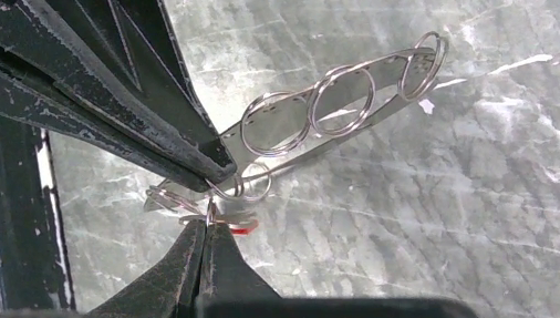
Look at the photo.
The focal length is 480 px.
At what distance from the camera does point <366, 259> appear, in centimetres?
27.5 centimetres or so.
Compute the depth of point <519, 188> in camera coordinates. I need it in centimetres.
Estimated at 25.8 centimetres.
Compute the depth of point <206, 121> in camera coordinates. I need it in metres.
It's 0.148 metres away.
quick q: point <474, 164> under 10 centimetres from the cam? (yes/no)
No.
